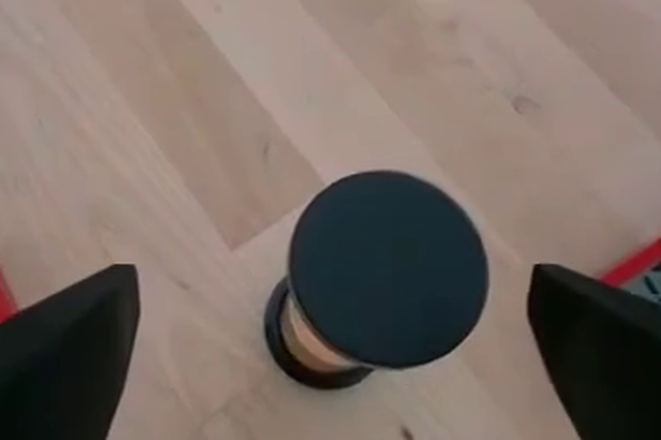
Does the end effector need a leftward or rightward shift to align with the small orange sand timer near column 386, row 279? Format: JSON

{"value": "right"}

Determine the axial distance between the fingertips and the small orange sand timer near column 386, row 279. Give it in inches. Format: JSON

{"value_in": 0.8}

